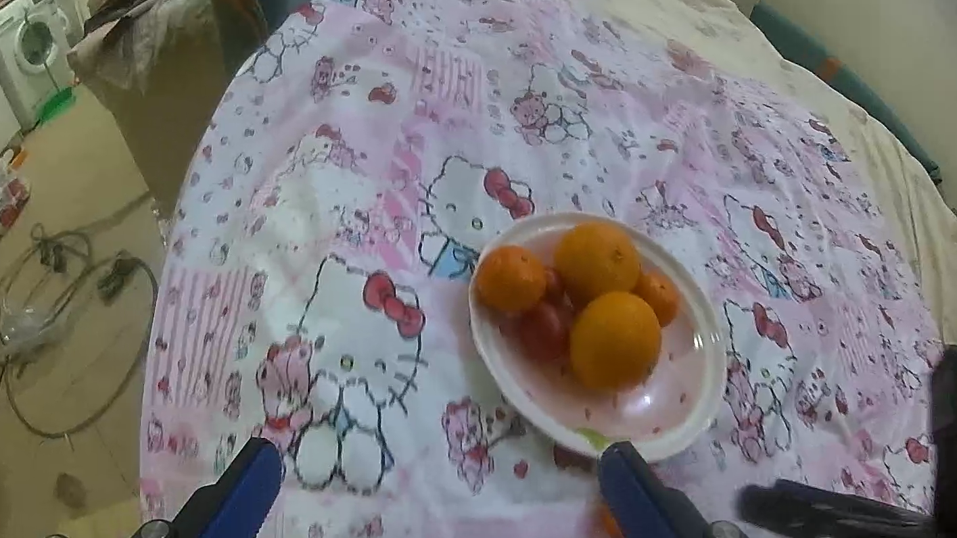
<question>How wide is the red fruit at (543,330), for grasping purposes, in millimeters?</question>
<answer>roughly 34 millimetres</answer>
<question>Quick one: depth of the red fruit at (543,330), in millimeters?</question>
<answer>roughly 253 millimetres</answer>
